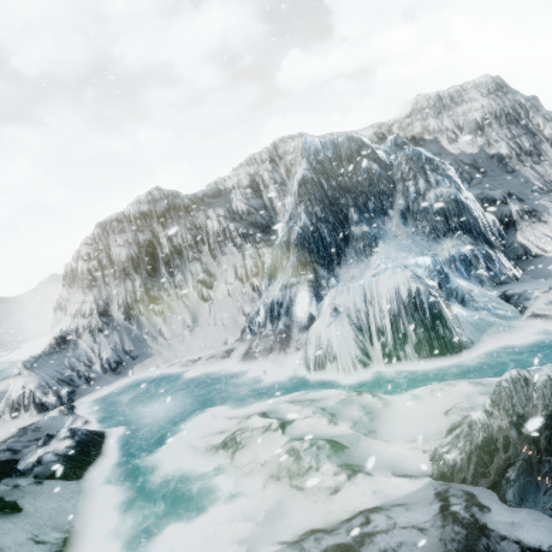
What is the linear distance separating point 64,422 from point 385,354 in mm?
7007

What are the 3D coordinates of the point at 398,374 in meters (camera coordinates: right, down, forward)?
(2.14, 1.80, 8.27)

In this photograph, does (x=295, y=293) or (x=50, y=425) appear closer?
(x=50, y=425)

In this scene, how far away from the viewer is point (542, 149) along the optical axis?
16133mm

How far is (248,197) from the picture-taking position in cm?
1774

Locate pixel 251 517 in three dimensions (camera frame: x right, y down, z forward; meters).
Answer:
(-0.28, 2.74, 4.86)

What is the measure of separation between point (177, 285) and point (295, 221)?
14.2 ft

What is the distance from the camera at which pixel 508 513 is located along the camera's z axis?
3945 mm

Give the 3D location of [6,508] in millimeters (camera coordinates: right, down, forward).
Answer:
(-3623, 3130, 5389)

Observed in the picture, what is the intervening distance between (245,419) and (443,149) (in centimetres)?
1353

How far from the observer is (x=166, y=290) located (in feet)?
48.2

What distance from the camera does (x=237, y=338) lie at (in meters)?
12.7

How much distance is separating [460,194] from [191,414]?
9294 mm

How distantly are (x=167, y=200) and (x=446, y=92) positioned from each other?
10.8 m

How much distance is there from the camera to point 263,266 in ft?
49.5

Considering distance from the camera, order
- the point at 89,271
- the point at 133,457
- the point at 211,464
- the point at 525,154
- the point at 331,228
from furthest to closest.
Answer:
the point at 525,154, the point at 89,271, the point at 331,228, the point at 133,457, the point at 211,464

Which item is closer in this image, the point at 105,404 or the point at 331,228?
the point at 105,404

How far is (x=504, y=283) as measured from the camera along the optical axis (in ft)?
36.0

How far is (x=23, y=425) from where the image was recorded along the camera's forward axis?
9.98m

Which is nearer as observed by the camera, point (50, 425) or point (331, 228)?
point (50, 425)

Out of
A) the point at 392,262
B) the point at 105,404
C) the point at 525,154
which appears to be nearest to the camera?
the point at 105,404

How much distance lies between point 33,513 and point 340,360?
18.7 feet

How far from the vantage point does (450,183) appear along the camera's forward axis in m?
13.9
